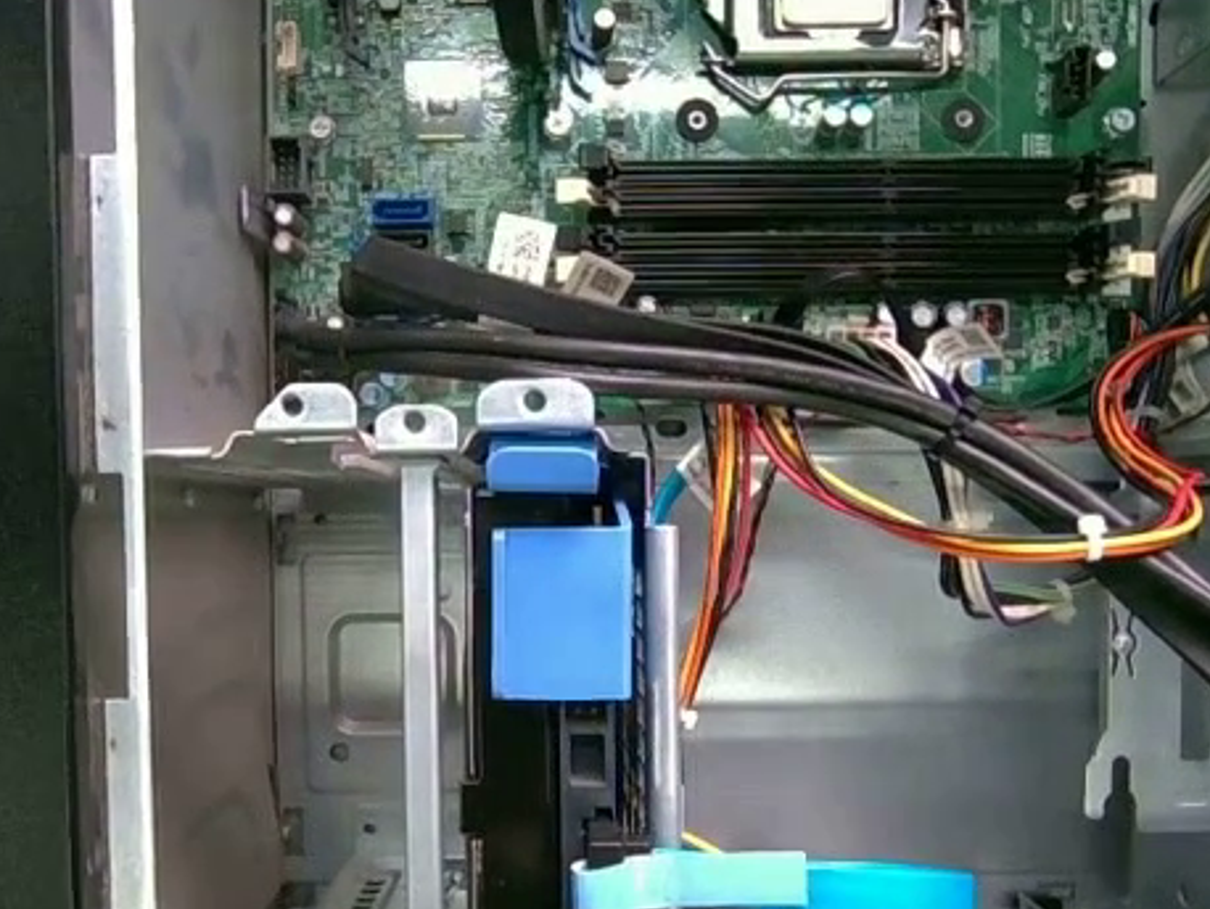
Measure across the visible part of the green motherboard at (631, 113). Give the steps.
Real span ~ 24.6 cm
Opposite edges: (270, 113), (1139, 113)
Span in the image = 1139 - 270 = 869 px
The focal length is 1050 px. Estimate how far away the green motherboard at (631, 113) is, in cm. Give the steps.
Distance = focal length * real span / span in the image = 1050 * 24.6 / 869 = 29.7 cm
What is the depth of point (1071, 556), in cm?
21.4
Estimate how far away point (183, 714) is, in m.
0.229
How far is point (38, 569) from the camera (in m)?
0.141
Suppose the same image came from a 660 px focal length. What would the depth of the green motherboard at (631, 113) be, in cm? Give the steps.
Distance = focal length * real span / span in the image = 660 * 24.6 / 869 = 18.7 cm
